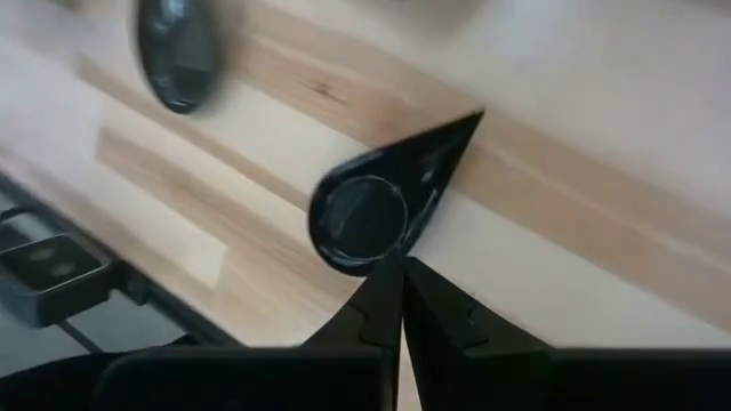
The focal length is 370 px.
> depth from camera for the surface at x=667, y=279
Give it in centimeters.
About 13.9cm.
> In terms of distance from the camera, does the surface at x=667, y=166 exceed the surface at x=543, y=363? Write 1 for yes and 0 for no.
1
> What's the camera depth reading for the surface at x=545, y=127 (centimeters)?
About 14.2cm.
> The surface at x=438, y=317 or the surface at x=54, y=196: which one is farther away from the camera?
The surface at x=54, y=196.
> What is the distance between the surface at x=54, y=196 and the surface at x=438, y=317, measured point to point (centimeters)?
About 30.6cm.
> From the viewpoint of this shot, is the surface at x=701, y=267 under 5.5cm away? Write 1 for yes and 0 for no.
0
